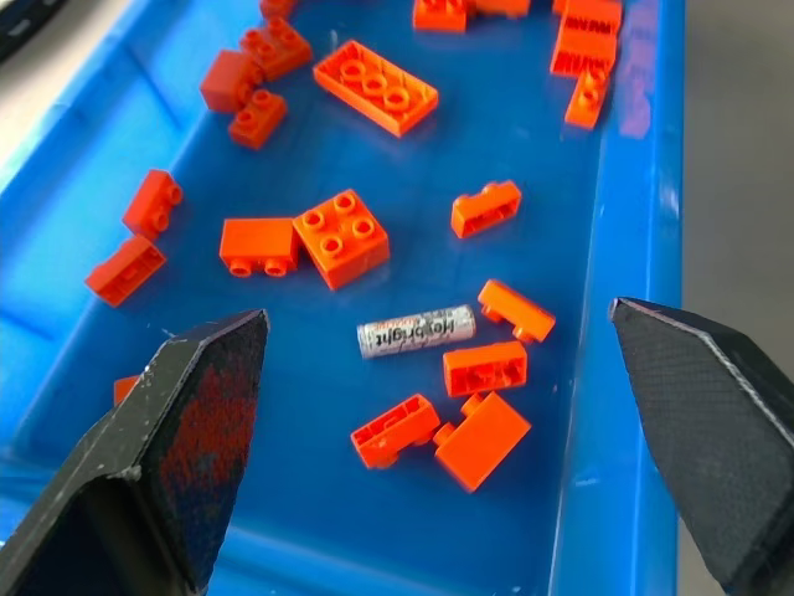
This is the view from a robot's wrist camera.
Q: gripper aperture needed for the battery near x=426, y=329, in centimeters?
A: The battery near x=426, y=329: about 1.3 centimeters.
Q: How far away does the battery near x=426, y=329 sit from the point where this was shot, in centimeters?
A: The depth is 18.6 centimeters.
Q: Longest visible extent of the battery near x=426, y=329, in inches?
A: I'd guess 1.8 inches.
